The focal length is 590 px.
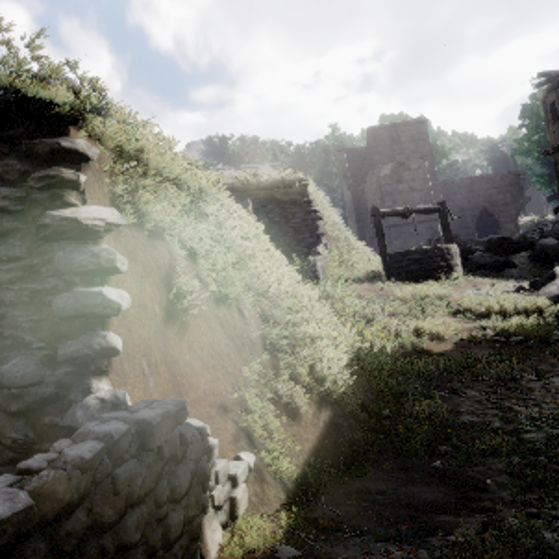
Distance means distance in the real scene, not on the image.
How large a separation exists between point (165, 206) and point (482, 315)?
780 centimetres

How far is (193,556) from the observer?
3384 millimetres

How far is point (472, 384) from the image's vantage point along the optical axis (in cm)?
763

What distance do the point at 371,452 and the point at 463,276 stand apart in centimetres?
1088

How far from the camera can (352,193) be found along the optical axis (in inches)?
1621

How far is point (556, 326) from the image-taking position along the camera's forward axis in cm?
1005

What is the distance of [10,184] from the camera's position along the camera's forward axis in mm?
3705

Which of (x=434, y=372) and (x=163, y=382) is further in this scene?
(x=434, y=372)

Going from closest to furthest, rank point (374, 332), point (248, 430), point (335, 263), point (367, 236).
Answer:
1. point (248, 430)
2. point (374, 332)
3. point (335, 263)
4. point (367, 236)

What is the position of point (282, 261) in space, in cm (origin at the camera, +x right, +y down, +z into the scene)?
(2, -28, 831)

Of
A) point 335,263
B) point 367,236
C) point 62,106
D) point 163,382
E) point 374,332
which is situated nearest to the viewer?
point 62,106

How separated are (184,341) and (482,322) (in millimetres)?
7276

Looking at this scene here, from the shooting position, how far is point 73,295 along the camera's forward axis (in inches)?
133

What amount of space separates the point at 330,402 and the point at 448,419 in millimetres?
1406

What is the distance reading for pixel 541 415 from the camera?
6.66 m

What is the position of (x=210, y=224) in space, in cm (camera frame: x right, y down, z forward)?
(-67, -54, 561)

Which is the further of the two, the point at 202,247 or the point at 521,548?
the point at 202,247

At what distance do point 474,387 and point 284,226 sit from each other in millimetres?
11217

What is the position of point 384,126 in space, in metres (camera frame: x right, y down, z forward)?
(7.32, -10.86, 41.19)

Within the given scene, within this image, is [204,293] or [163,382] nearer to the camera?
[163,382]

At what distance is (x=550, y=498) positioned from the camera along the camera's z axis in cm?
461

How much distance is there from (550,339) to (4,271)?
8394 millimetres

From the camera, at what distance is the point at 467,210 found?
41.8 m
